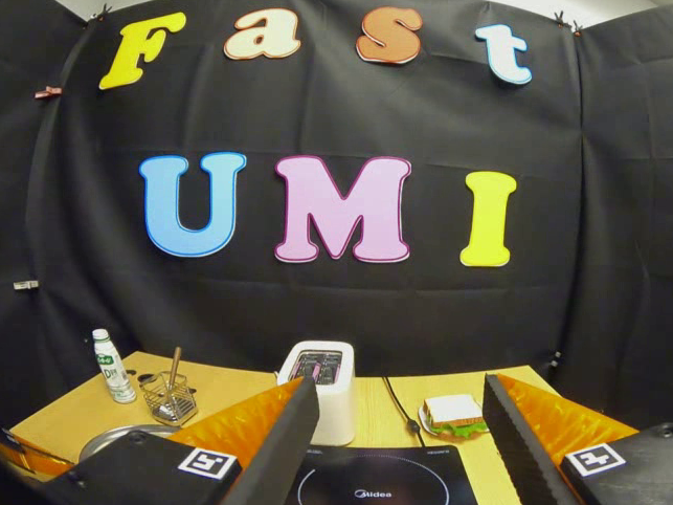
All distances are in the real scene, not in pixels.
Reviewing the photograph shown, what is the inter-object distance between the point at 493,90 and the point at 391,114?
1.150ft

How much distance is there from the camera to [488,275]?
0.903 metres

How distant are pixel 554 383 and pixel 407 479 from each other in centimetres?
87.2

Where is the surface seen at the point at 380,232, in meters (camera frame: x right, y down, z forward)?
(0.116, -0.061, 0.891)

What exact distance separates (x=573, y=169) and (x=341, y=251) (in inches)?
31.63

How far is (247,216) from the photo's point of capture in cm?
89.4

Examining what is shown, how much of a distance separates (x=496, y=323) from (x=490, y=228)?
329mm

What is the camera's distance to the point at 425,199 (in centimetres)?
88.1

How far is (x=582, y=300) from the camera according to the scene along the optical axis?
0.857 meters

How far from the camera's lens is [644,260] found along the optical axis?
648 mm

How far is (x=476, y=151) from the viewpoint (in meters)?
0.865

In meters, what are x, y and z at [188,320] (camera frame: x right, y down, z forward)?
(-0.449, 0.230, 0.924)

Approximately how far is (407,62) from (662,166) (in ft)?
2.768

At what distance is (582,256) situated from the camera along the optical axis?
2.854 ft

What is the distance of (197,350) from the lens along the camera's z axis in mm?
934

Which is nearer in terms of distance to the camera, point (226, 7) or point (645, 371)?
point (645, 371)

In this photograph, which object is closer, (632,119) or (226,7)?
(632,119)

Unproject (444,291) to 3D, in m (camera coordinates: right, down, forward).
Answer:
(0.299, 0.129, 0.908)

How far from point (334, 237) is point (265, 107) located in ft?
1.524

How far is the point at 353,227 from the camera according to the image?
35.14 inches
